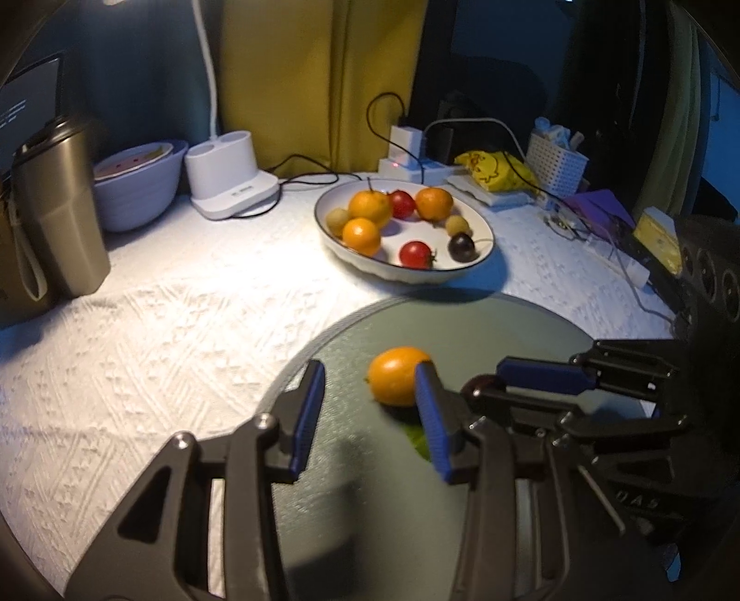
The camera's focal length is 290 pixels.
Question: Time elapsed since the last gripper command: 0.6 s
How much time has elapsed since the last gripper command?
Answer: The time elapsed since the last gripper command is 0.6 s.

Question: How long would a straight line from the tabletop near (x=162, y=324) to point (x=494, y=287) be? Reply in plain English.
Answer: The distance of the tabletop near (x=162, y=324) from point (x=494, y=287) is about 27.8 cm.

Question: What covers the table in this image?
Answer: The table is covered with a white, textured cloth.

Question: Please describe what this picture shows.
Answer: The picture shows dark gripper jaws with blue pads near a small orange fruit on a round grey-green surface, with a plate of assorted fruit and various household items on a table behind it.

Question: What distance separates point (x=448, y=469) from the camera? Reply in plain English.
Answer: Point (x=448, y=469) appears at a camera distance of 6.4 cm.

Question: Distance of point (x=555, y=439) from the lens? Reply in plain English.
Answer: Point (x=555, y=439) appears at a camera distance of 6.3 cm.

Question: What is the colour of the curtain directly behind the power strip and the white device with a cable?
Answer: The curtain is yellow.

